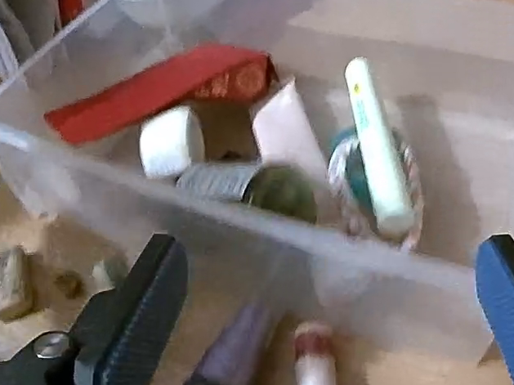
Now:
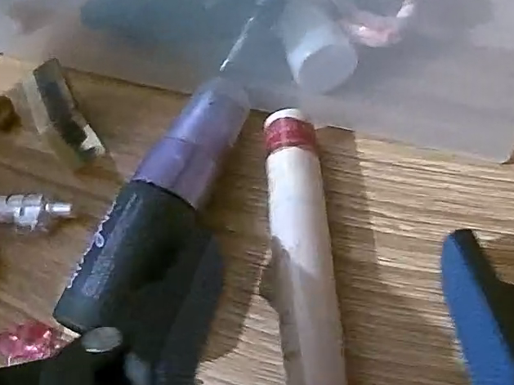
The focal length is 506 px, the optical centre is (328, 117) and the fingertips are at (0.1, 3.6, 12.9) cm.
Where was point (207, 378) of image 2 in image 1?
out of view
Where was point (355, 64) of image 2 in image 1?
[365, 287]
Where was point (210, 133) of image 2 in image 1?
[253, 341]
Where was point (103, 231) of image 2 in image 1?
out of view
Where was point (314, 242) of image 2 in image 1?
out of view
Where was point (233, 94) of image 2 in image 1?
[269, 307]
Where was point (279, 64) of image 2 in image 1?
[305, 280]
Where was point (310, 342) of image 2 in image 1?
out of view
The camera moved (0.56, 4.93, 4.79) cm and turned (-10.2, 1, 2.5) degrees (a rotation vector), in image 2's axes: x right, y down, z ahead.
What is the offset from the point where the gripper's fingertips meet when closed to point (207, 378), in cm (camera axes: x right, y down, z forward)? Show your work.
Same point in image 1: out of view, so can't triangulate
Depth ≈ 11.7 cm
Right of the camera ≈ -3.2 cm
Down from the camera ≈ 6.8 cm
From the fingertips = (right, down, depth) - fingertips = (-3.2, 6.8, 11.7) - (0.1, 3.6, 12.9) = (-3.3, 3.2, -1.2) cm
Between the fingers? no
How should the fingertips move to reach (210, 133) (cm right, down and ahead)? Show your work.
Same point in image 1: (253, 341)
Lens distortion: too large to triangulate
Depth ≈ 14.7 cm
Right of the camera = (x - centre x) · depth / focal length = (210 - 328) · 14.7 / 506 = -3.4 cm
Down from the camera = (y - centre y) · depth / focal length = (133 - 117) · 14.7 / 506 = 0.5 cm
From the fingertips = (right, down, depth) - fingertips = (-3.4, 0.5, 14.7) - (0.1, 3.6, 12.9) = (-3.5, -3.1, 1.8) cm
Between the fingers? no
